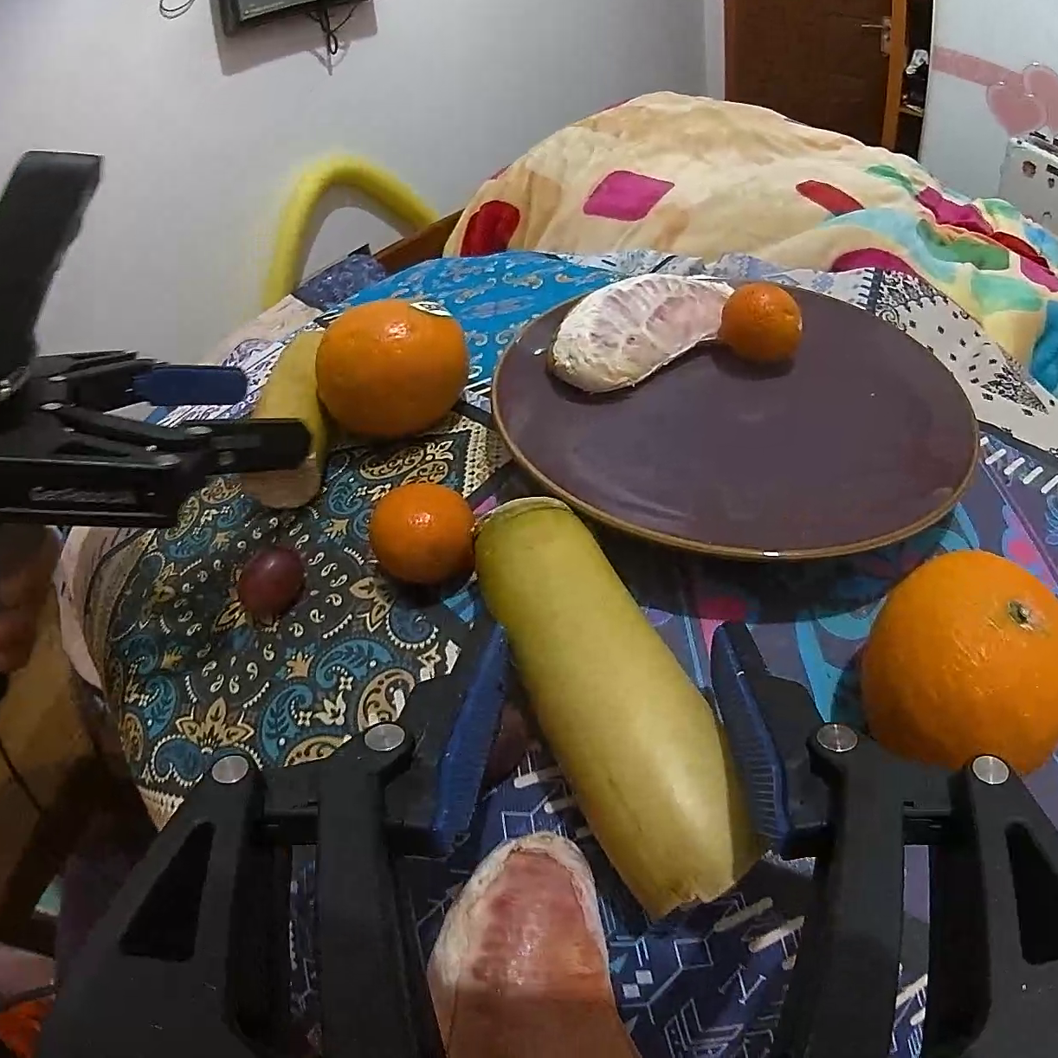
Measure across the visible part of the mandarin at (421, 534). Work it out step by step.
Physical size ≈ 3.2 cm
Endpoints: (420, 588), (423, 482)
Size in the image = √((423 − 420)² + (588 − 482)²) = 106 px
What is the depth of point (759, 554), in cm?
13.6
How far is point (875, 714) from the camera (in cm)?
11.0
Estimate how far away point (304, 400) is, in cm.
19.4
